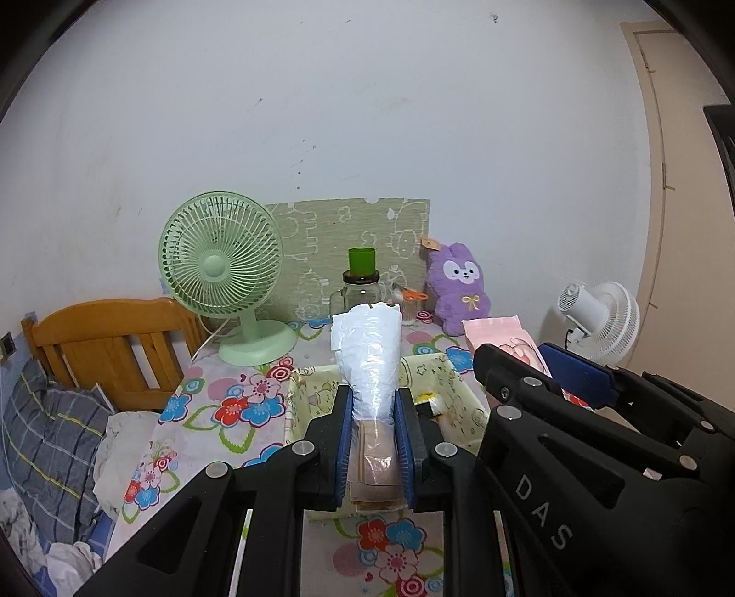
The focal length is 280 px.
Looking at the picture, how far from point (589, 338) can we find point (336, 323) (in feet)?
2.773

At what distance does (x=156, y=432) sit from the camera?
1.046ft

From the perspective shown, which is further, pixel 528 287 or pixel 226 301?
pixel 528 287

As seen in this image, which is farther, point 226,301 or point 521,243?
point 521,243

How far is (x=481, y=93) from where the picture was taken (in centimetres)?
50.1

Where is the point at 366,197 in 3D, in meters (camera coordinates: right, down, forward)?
(-0.009, -0.274, 0.587)

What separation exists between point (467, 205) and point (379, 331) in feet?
2.056

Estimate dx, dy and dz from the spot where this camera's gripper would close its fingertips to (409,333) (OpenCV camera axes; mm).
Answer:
(83, -8, 474)

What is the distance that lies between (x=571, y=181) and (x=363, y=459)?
3.153 ft

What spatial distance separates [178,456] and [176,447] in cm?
1.8

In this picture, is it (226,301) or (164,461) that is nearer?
(164,461)

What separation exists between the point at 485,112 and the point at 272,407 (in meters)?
0.801

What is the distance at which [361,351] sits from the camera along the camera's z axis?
0.119m

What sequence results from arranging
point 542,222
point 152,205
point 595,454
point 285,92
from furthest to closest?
point 542,222
point 152,205
point 285,92
point 595,454

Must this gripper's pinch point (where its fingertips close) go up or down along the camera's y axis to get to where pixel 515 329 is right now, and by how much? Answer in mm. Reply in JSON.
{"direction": "up", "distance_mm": 30}

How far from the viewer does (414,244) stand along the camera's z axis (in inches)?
25.56

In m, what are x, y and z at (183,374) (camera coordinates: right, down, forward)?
(-0.530, 0.151, 0.666)

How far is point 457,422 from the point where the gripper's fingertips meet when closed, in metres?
0.209

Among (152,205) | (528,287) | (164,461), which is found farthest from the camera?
(528,287)

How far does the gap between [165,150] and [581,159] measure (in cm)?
117.5

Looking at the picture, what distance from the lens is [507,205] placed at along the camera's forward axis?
2.106ft

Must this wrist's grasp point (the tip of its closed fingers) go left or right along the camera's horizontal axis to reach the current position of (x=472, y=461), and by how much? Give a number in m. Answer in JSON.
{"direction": "right", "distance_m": 0.028}

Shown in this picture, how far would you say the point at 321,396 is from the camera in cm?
33.7

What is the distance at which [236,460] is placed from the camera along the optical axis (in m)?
0.300

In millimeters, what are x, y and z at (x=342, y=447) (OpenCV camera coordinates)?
(-8, 37, 78)

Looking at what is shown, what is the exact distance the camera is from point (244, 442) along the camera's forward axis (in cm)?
33.0

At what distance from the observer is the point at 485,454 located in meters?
0.061
